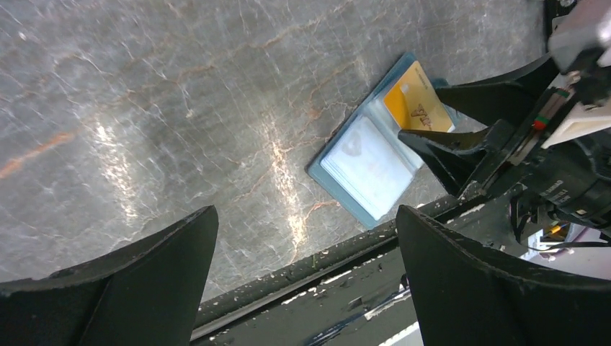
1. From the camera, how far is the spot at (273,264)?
The spot at (273,264) sits about 0.298 metres away.
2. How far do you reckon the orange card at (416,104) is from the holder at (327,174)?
I get 0.109 metres.
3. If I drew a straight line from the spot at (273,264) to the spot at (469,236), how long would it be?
0.267 metres
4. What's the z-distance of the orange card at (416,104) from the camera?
It's 0.300 metres away.
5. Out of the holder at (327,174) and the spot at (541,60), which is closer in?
The spot at (541,60) is nearer.
